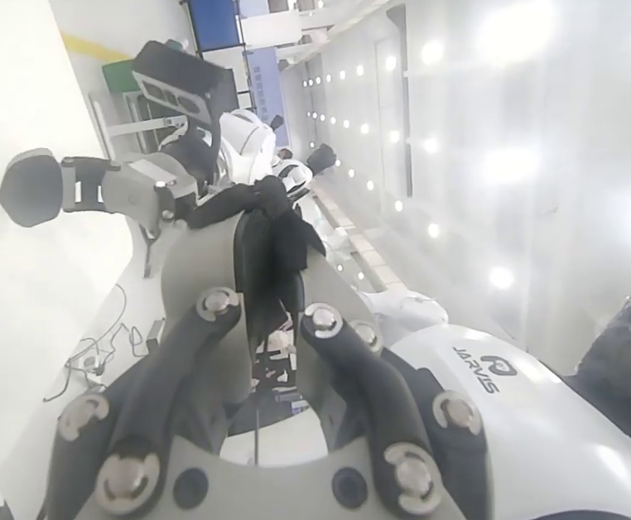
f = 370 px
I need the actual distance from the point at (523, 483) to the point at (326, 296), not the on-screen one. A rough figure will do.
354 millimetres.
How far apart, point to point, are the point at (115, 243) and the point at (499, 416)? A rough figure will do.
736 millimetres.
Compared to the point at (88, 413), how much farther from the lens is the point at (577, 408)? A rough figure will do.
355 millimetres.
